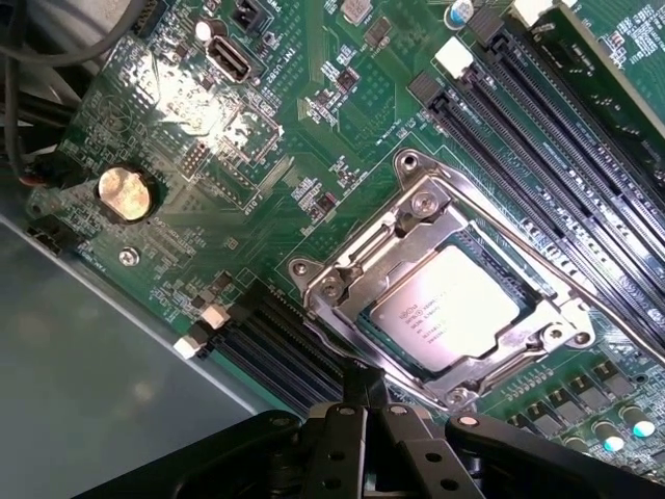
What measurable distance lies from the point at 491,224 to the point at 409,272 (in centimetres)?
3.3

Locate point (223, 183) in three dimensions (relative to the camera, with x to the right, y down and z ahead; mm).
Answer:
(-39, -26, 148)

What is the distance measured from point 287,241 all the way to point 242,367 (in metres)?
0.062

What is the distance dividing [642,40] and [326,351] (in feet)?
0.480

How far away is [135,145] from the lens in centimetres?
14.6

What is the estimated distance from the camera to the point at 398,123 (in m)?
0.132

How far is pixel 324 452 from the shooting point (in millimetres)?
86

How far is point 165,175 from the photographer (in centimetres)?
15.0

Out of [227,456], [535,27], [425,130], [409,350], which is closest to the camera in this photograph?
[227,456]

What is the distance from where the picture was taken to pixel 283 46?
12.7 cm

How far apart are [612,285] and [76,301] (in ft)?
0.658

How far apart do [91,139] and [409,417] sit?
143 mm

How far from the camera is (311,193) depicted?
0.146 metres

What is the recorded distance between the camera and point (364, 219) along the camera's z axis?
0.147m

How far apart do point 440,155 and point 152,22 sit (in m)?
0.102

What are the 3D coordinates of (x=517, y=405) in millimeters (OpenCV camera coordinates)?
(79, 64, 172)

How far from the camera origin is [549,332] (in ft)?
0.483

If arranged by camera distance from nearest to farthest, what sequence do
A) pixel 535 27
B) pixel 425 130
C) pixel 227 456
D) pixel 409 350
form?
1. pixel 227 456
2. pixel 535 27
3. pixel 425 130
4. pixel 409 350

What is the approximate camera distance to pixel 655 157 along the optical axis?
4.25 inches

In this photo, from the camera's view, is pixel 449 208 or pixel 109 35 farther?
pixel 449 208

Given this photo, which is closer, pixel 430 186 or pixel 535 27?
pixel 535 27

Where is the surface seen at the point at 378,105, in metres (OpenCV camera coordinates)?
(0.015, -0.048, 0.131)

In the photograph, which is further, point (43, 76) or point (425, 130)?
point (43, 76)
